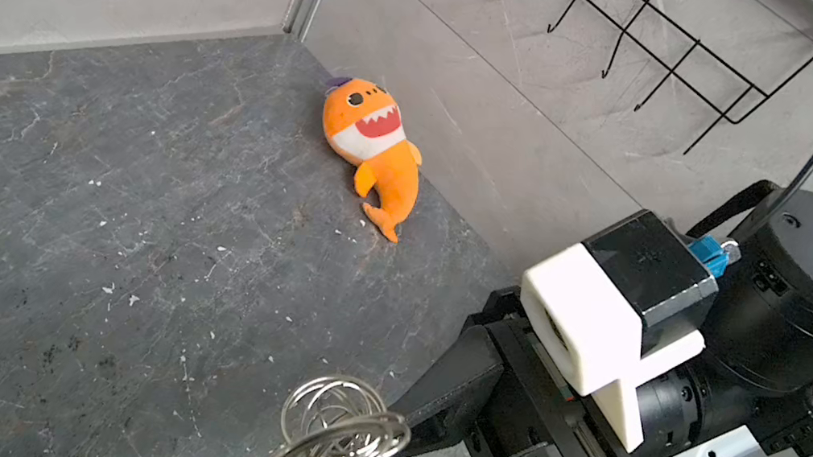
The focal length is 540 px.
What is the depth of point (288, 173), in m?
0.732
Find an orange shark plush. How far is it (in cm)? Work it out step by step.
Location: (361, 117)
Opposite edges: (339, 78), (409, 213)
Size in the image = √((409 - 339)² + (213 - 78)²) = 152 px
Real size ≈ 20.9 cm
Depth = focal length × real size / size in the image = 540 × 20.9 / 152 = 74.2 cm
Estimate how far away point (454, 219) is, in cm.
83.2
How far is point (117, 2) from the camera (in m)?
0.739
